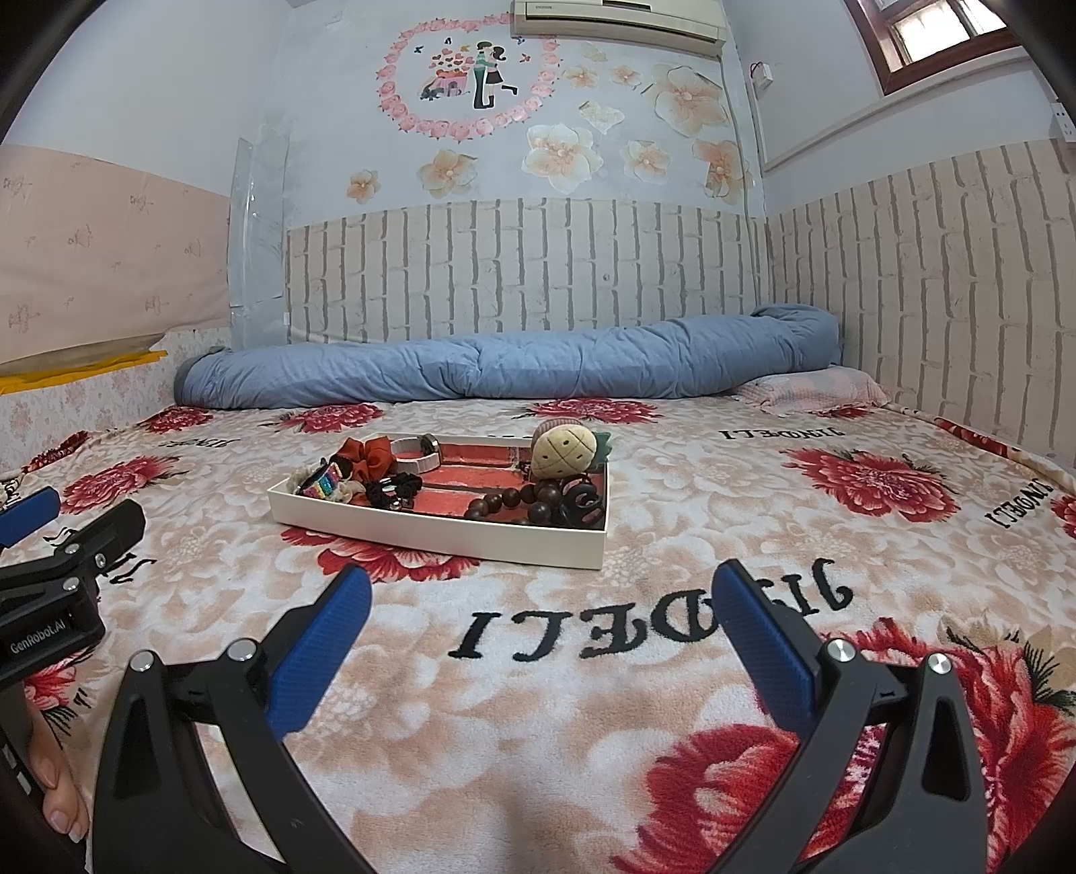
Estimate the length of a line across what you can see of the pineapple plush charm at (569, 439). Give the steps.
Actual size ≈ 5.0 cm
Edges: (569, 419), (569, 476)
Apparent size = 476 - 419 = 57 px
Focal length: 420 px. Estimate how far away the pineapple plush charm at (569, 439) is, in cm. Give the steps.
Depth = focal length × actual size / apparent size = 420 × 5.0 / 57 = 36.8 cm
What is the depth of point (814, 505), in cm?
37.8
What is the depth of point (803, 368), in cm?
90.6
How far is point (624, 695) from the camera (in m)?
0.18
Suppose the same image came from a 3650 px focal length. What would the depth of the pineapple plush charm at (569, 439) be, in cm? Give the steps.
Depth = focal length × actual size / apparent size = 3650 × 5.0 / 57 = 320.2 cm
